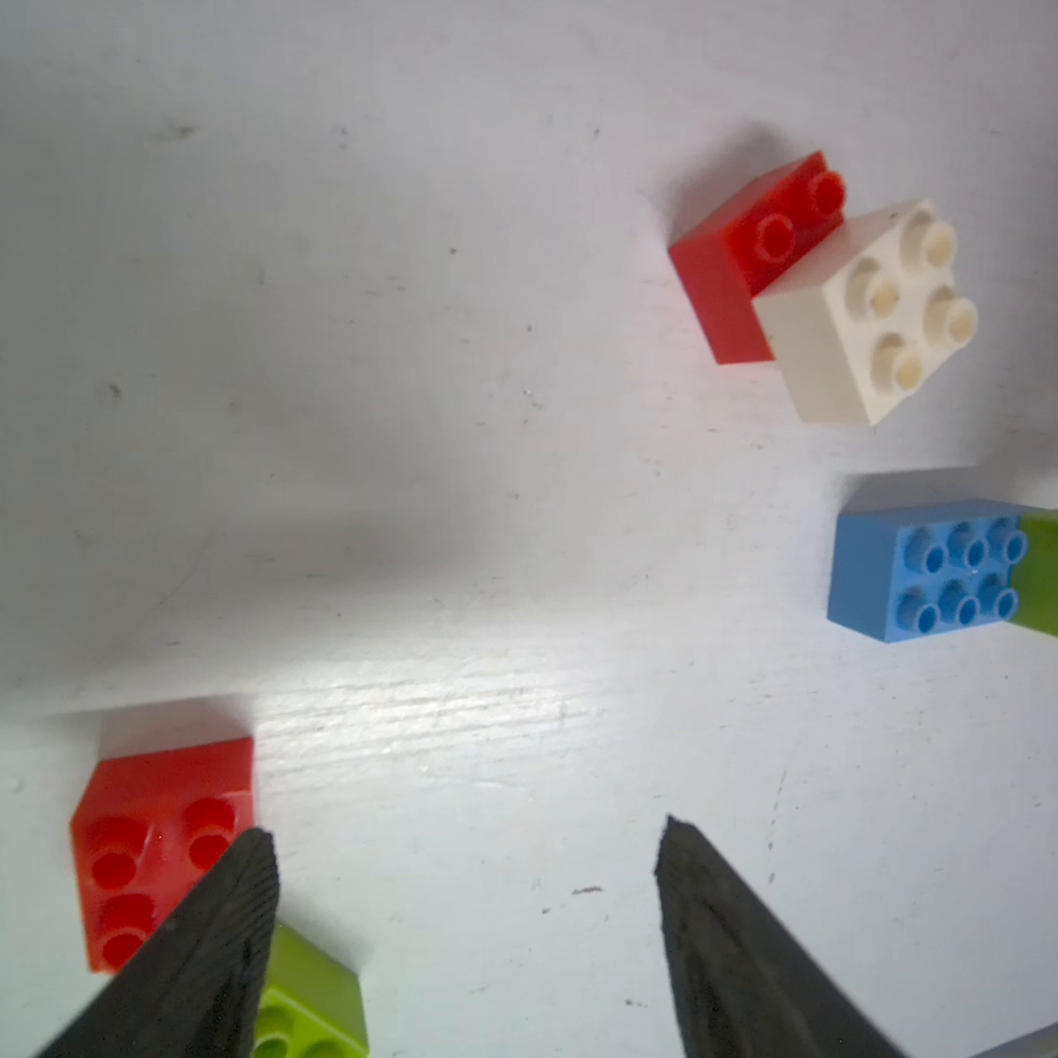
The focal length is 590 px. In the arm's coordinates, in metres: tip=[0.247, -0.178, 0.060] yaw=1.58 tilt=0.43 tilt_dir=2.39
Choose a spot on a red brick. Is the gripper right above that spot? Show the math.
Red brick: pixel (749, 251)
Going straight down, the gripper lands at: (408, 706)
Offset right in the image ≈ 0.072 m
Offset up in the image ≈ 0.097 m
Image right, in the arm's axes = (cos(yaw), sin(yaw)) = (cos(1.58), sin(1.58)) = (-0.009, 1.000)
Image up, in the arm's axes = (-sin(yaw), cos(yaw)) = (-1.000, -0.009)
Move = offset right × image right + offset up × image up = 0.072 × (-0.009, 1.000) + 0.097 × (-1.000, -0.009) = (-0.098, 0.071) m
Goal = tip + move = (0.247, -0.178) + (-0.098, 0.071) = (0.149, -0.107) m
Length of the move = √((-0.098)² + 0.071²) = 0.121 m
Lined up (within 0.02 m)? 0.121 ≥ 0.02, so no
